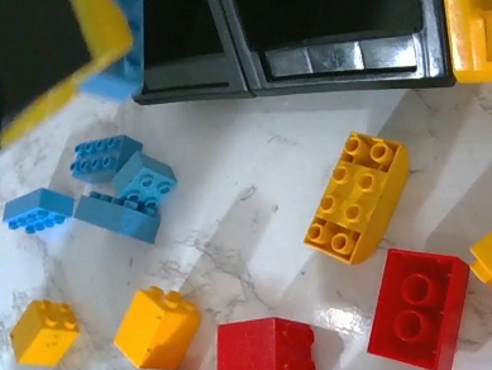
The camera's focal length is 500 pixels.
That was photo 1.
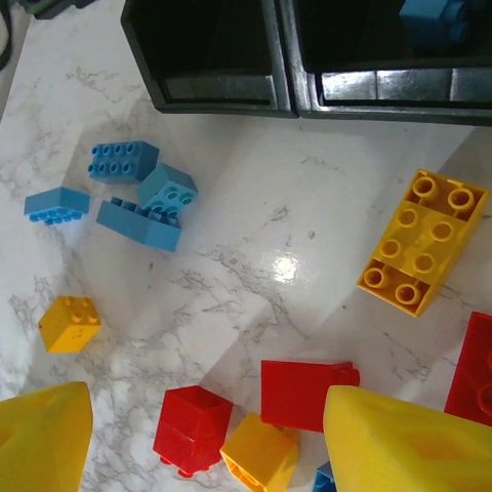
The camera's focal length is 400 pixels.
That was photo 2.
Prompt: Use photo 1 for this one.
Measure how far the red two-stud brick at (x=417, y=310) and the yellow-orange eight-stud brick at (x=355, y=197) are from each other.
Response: 0.064 meters

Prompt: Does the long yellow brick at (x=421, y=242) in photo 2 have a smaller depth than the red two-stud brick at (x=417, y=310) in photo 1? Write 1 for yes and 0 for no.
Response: 1

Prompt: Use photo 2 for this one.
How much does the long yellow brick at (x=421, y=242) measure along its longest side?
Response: 0.063 meters

